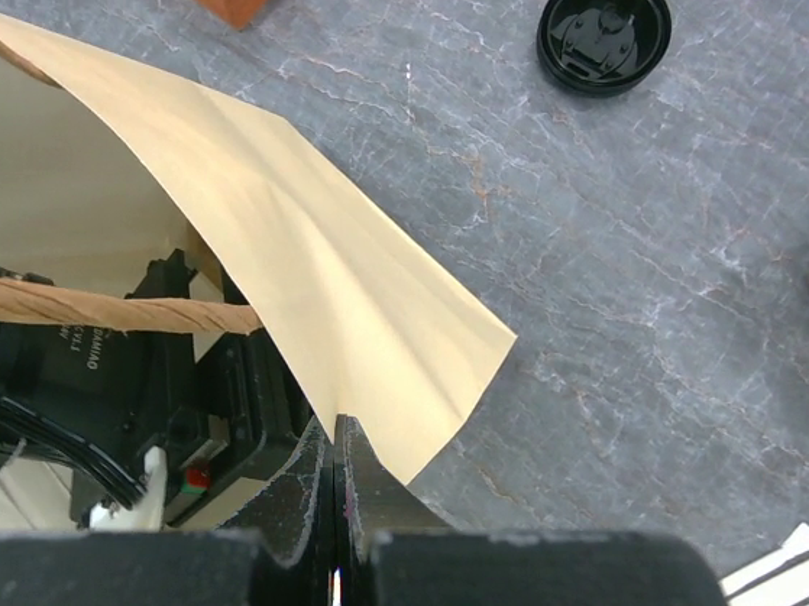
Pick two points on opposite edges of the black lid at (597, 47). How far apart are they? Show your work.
Actual size: about 8.7 cm
Endpoints: (537, 47), (666, 47)
Size in pixels = 666 - 537 = 129 px
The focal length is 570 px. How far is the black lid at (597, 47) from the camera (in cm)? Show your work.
Distance from the camera = focal length * actual size / size in pixels = 570 * 8.7 / 129 = 38.4 cm
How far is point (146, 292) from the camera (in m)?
0.206
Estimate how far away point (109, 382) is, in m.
0.176
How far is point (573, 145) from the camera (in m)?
0.423
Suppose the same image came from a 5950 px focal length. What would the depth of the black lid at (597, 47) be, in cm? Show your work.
Distance from the camera = focal length * actual size / size in pixels = 5950 * 8.7 / 129 = 401.3 cm
